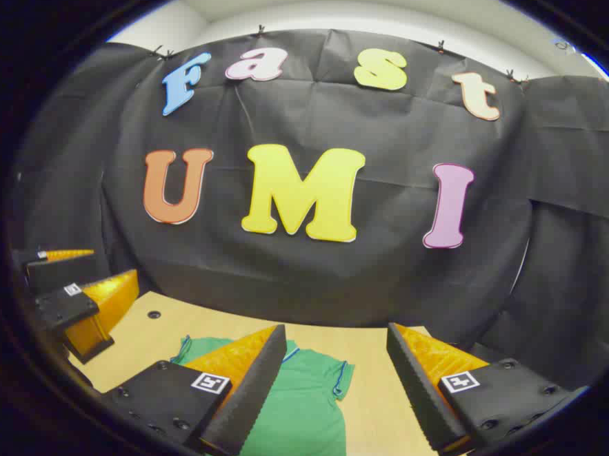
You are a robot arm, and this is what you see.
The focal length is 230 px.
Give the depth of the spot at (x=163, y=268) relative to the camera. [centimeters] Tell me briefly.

In this image, the depth of the spot at (x=163, y=268) is roughly 72.9 cm.

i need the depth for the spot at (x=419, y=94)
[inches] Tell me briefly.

The z-distance from the camera to the spot at (x=419, y=94) is 26.4 in.

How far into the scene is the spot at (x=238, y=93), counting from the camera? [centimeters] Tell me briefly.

In this image, the depth of the spot at (x=238, y=93) is roughly 67.2 cm.

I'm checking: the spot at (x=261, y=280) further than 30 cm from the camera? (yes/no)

yes

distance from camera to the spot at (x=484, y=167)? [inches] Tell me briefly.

The spot at (x=484, y=167) appears at a camera distance of 23.3 in.

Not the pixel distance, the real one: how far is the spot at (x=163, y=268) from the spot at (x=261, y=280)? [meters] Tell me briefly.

A string stretched from the spot at (x=163, y=268) to the spot at (x=261, y=280) would measure 0.414 m.

